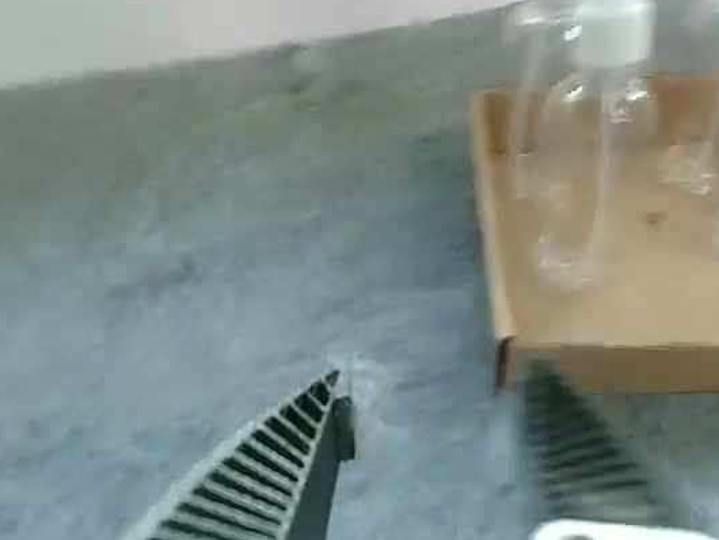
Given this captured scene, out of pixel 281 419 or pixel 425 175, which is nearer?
pixel 281 419

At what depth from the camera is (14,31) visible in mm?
412

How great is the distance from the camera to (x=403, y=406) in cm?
24.7

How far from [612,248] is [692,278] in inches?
1.42

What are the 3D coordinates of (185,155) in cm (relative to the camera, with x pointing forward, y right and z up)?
(36.9, -10.3, 6.7)

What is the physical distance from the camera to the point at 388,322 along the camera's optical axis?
0.274 meters

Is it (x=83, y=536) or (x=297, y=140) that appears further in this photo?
(x=297, y=140)

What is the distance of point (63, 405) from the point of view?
269 mm

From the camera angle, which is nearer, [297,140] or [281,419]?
[281,419]

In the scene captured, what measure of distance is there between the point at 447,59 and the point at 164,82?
0.618 feet

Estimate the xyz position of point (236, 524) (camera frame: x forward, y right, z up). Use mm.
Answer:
(86, -17, -35)

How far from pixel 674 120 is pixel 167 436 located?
11.77 inches

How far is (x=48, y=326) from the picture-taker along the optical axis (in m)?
0.299

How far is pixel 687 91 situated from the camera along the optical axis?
31.7 cm

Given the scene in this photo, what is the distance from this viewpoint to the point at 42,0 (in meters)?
0.399

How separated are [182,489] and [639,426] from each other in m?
0.193

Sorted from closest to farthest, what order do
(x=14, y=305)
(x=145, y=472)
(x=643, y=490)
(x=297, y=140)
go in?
(x=643, y=490), (x=145, y=472), (x=14, y=305), (x=297, y=140)

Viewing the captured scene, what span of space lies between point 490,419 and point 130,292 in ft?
0.601

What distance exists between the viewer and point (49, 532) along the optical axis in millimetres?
234

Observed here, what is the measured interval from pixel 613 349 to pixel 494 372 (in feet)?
0.148

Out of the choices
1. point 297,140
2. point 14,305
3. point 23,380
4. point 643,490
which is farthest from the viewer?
point 297,140

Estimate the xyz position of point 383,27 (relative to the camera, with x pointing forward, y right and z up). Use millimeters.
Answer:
(433, 17, 169)

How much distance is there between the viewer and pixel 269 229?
32.2 centimetres
